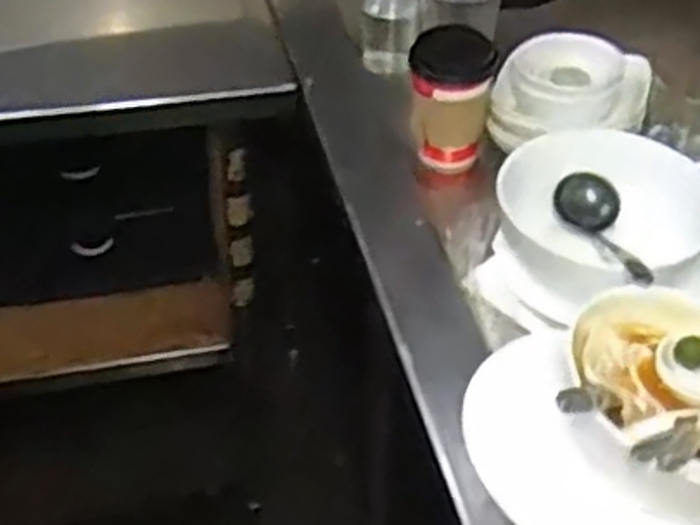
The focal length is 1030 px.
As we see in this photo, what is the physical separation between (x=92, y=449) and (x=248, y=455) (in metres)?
0.27

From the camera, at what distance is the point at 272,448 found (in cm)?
183.4

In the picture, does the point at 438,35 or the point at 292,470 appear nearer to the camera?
the point at 438,35

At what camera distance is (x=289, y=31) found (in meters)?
1.30

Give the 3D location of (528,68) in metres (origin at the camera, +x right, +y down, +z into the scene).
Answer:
(0.191, -0.209, 1.104)

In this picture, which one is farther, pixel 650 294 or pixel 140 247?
pixel 140 247

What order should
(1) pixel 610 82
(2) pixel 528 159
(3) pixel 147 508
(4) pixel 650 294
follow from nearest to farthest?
(4) pixel 650 294
(2) pixel 528 159
(1) pixel 610 82
(3) pixel 147 508

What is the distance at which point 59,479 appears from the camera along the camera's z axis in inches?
68.59

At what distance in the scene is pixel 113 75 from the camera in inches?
59.84

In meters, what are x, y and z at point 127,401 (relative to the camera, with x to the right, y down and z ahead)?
(-0.389, 0.243, 1.796)

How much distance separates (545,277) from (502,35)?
41.7cm

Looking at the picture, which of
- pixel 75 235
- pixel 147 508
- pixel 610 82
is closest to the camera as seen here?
pixel 610 82

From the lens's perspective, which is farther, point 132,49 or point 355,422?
point 355,422

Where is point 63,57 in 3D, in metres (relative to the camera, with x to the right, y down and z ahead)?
(-0.398, -0.284, 1.424)

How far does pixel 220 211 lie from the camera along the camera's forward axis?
4.509 ft

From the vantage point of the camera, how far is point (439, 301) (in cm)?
93.0

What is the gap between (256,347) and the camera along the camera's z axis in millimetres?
1869

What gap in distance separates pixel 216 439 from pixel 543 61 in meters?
1.01

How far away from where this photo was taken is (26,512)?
1716mm

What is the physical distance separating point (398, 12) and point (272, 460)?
2.978ft

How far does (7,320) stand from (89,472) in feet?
1.20

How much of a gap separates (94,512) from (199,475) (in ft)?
0.62

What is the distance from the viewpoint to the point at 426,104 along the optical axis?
108.6cm
